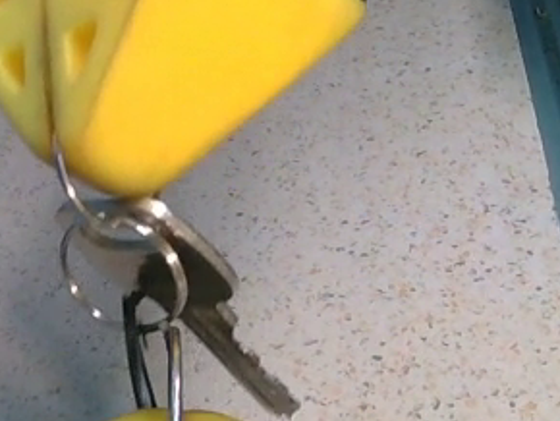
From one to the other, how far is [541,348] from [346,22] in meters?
0.251

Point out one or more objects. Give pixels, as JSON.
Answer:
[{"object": "keyring", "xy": [112, 244]}]

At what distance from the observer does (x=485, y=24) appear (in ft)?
1.580

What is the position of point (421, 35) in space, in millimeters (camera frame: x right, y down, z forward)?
(88, -111, 489)

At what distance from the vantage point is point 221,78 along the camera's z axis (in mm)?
87

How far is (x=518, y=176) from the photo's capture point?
383 mm

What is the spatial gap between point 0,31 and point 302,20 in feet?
0.122

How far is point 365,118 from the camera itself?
0.441m

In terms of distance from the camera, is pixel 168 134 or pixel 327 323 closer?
pixel 168 134

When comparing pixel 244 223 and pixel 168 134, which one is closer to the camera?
pixel 168 134

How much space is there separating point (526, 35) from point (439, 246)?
179 mm

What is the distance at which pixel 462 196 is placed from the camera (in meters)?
0.382

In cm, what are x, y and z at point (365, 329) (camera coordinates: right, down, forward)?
(3.6, 5.1, 33.7)

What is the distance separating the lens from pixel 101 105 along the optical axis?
0.081 m

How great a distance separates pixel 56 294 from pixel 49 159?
1.061 feet

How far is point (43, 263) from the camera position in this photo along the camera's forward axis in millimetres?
412

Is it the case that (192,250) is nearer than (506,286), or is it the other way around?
(192,250)

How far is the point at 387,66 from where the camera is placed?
0.474 m
